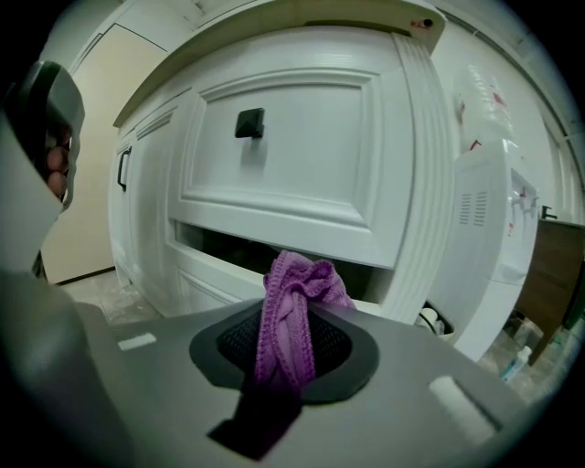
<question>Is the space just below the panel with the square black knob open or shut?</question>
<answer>It is partly open, with a dark gap showing.</answer>
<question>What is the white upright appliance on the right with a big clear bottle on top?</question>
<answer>a water dispenser</answer>
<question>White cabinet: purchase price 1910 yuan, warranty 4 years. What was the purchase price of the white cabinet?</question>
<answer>1910 yuan</answer>
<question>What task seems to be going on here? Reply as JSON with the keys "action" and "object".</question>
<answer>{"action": "moving into or out of a drawer", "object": "purple cloth"}</answer>
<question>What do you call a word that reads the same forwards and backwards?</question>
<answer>a palindrome</answer>
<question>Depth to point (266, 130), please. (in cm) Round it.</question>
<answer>12 cm</answer>
